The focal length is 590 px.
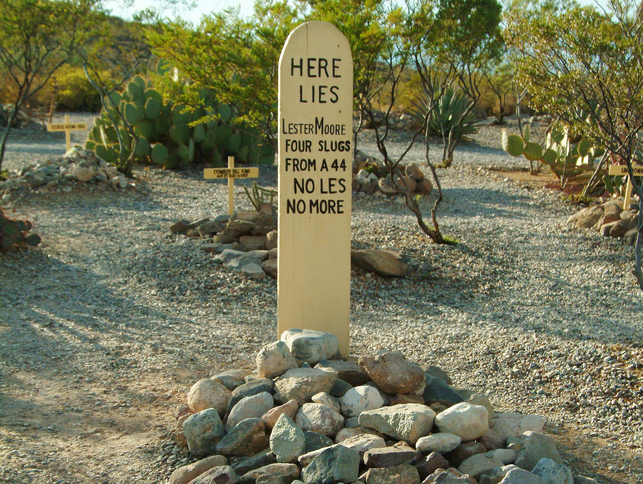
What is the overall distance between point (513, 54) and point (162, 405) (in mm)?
11748

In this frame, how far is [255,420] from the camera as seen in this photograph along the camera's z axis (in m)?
2.83

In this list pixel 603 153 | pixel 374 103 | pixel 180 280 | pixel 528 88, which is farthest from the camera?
pixel 374 103

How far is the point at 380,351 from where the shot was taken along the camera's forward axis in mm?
3371

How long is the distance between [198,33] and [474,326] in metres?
4.89

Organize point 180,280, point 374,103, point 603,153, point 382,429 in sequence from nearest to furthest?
point 382,429 < point 180,280 < point 603,153 < point 374,103

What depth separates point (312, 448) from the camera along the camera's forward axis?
2709mm

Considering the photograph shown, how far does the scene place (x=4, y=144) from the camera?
8938 mm

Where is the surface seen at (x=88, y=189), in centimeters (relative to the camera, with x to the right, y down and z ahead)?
(-370, -83, 929)

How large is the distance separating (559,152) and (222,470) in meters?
10.6

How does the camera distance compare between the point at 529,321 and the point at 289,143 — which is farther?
the point at 529,321

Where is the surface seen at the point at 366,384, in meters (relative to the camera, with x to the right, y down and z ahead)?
(0.25, 0.80, 3.29)

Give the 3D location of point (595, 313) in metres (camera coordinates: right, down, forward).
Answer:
(2.49, 0.65, 5.31)

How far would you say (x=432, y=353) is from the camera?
4.51 meters

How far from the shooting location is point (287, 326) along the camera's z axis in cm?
390

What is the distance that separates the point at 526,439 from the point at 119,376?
101 inches

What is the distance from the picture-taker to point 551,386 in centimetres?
394

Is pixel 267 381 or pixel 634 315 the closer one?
pixel 267 381

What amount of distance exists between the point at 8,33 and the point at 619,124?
9.30 m

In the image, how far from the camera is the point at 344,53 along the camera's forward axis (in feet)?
12.4

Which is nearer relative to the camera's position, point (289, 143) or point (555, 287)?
point (289, 143)

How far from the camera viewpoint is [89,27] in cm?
1034

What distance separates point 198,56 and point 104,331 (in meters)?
4.03
